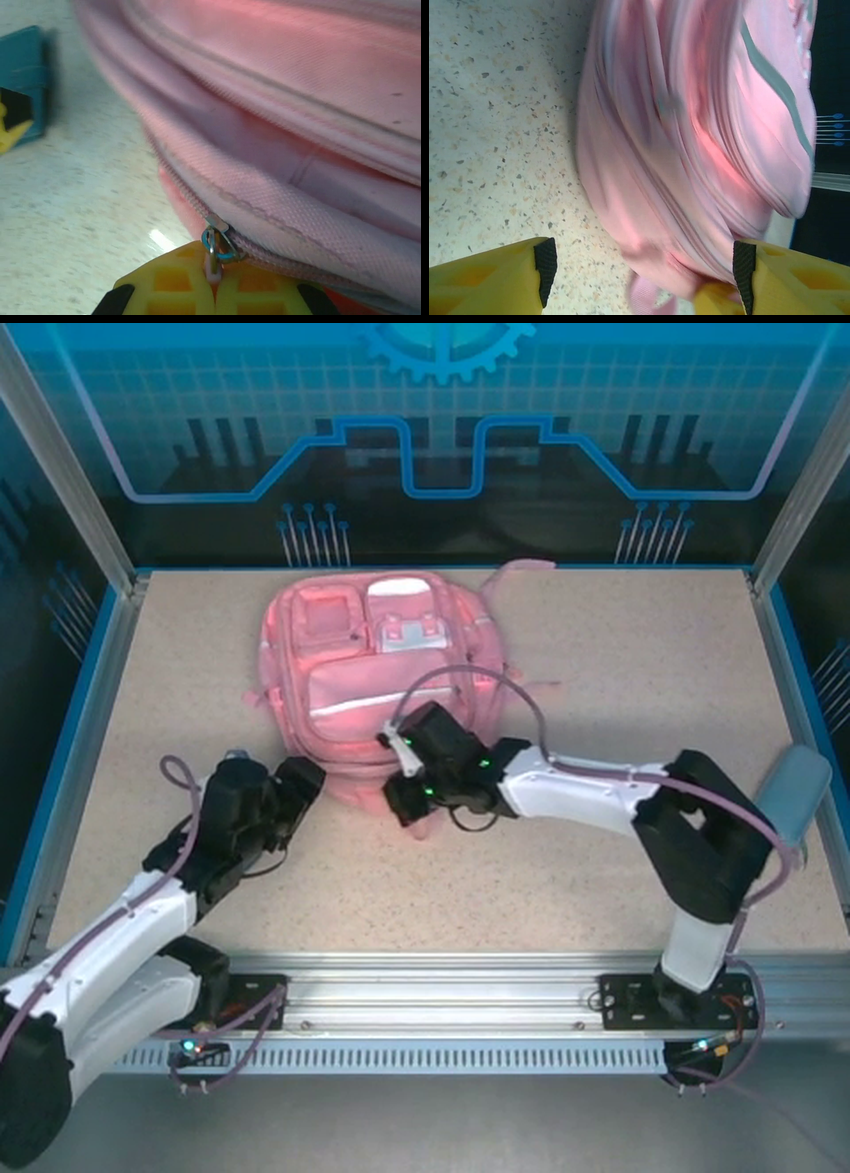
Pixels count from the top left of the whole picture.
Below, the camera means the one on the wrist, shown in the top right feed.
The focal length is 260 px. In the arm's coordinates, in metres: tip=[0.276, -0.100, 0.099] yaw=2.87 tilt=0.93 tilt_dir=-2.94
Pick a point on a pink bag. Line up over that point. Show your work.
Pink bag: pixel (692, 131)
Going straight down, the gripper lands at: (527, 205)
Error right in the image ≈ 0.050 m
Error up in the image ≈ 0.043 m
Image right, in the arm's axes = (cos(yaw), sin(yaw)) = (cos(2.87), sin(2.87)) = (-0.963, 0.268)
Image up, in the arm's axes = (-sin(yaw), cos(yaw)) = (-0.268, -0.963)
Move = error right * image right + error up * image up = 0.050 * (-0.963, 0.268) + 0.043 * (-0.268, -0.963) = (-0.060, -0.028) m
Goal = tip + move = (0.276, -0.100) + (-0.060, -0.028) = (0.216, -0.128) m
Length of the move = sqrt((-0.060)^2 + (-0.028)^2) = 0.066 m
Lined up before moving (within 0.02 m)? 0.066 >= 0.02, so no
